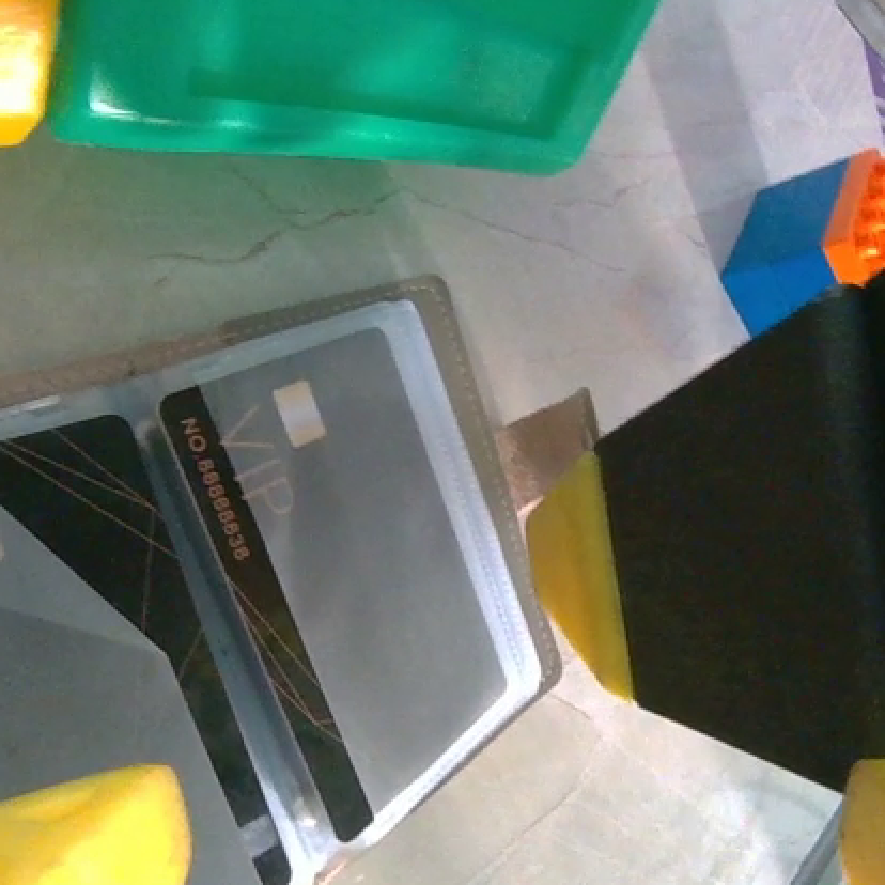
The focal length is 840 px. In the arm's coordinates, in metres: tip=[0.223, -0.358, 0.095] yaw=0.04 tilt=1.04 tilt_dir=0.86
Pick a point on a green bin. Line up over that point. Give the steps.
Green bin: pixel (347, 63)
Spot straight below the gripper: (203, 773)
Error right in the image ≈ -0.001 m
Error up in the image ≈ 0.114 m
Image right, in the arm's axes = (cos(yaw), sin(yaw)) = (cos(0.04), sin(0.04)) = (0.999, 0.040)
Image up, in the arm's axes = (-sin(yaw), cos(yaw)) = (-0.040, 0.999)
Move = error right · image right + error up · image up = -0.001 · (0.999, 0.040) + 0.114 · (-0.040, 0.999) = (-0.006, 0.114) m
Goal = tip + move = (0.223, -0.358) + (-0.006, 0.114) = (0.217, -0.244) m
Distance to move = √((-0.006)² + 0.114²) = 0.114 m
Lined up before moving (within 0.02 m)? 0.114 ≥ 0.02, so no
